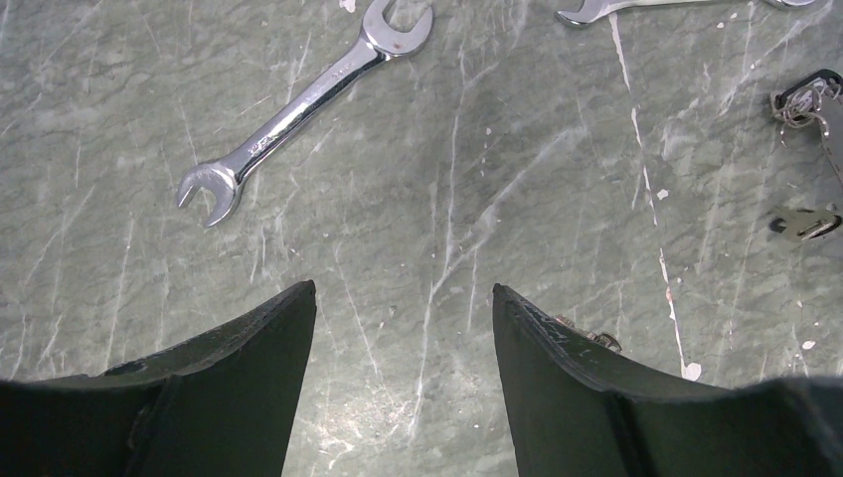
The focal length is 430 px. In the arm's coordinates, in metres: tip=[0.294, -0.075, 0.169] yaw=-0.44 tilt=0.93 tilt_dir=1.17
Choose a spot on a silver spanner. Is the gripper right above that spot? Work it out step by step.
Silver spanner: pixel (221, 174)
Spot straight below the gripper: (421, 274)
Offset right in the image ≈ -0.147 m
Offset up in the image ≈ 0.070 m
Image right, in the arm's axes = (cos(yaw), sin(yaw)) = (cos(-0.44), sin(-0.44)) = (0.905, -0.426)
Image up, in the arm's axes = (-sin(yaw), cos(yaw)) = (0.426, 0.905)
Move = offset right × image right + offset up × image up = -0.147 × (0.905, -0.426) + 0.070 × (0.426, 0.905) = (-0.103, 0.126) m
New position = tip + move = (0.294, -0.075) + (-0.103, 0.126) = (0.191, 0.051) m
Distance to move = √((-0.103)² + 0.126²) = 0.163 m
Lined up (within 0.02 m)? 0.163 ≥ 0.02, so no
